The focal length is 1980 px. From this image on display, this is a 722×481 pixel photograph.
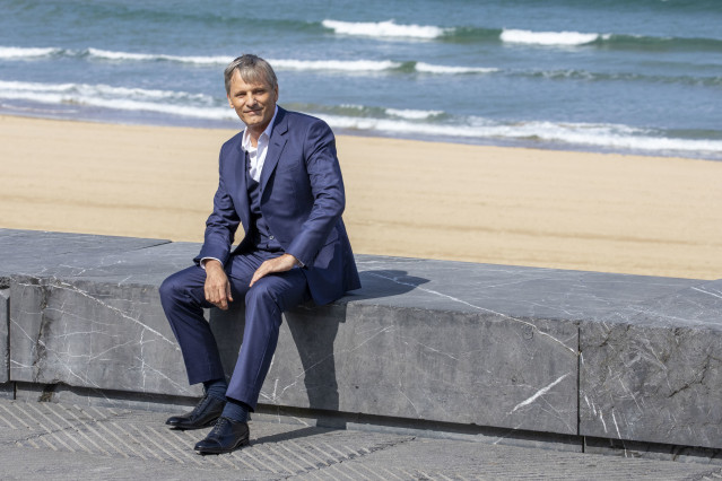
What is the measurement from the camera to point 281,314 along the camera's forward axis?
690 cm

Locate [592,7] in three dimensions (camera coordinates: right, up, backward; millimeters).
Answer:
(5752, 5794, -49244)

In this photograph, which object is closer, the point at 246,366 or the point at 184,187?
the point at 246,366

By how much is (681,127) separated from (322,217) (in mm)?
18688

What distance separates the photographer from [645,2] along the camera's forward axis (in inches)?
1926

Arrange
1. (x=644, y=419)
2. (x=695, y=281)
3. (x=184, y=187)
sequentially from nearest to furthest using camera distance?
(x=644, y=419) < (x=695, y=281) < (x=184, y=187)

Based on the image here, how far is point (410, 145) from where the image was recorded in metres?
21.6

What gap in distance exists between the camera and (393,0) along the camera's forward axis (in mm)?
52752

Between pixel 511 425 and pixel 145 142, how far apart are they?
14943 mm

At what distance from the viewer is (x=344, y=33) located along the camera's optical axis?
46.1m

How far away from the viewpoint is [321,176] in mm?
7142

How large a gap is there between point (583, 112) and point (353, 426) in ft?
66.9

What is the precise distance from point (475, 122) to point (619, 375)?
63.9ft

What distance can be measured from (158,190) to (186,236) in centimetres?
263

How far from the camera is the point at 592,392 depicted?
6561mm

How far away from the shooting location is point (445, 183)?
59.2 ft

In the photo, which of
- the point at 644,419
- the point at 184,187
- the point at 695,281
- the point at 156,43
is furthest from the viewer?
the point at 156,43

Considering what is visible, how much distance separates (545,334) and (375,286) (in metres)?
1.14

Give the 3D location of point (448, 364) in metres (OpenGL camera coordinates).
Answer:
(0.30, -0.43, -6.82)

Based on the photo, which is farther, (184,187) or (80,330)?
(184,187)

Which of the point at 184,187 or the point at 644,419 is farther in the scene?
the point at 184,187

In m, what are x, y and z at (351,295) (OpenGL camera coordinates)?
(-0.03, -0.20, -7.24)

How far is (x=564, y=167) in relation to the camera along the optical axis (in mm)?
19426
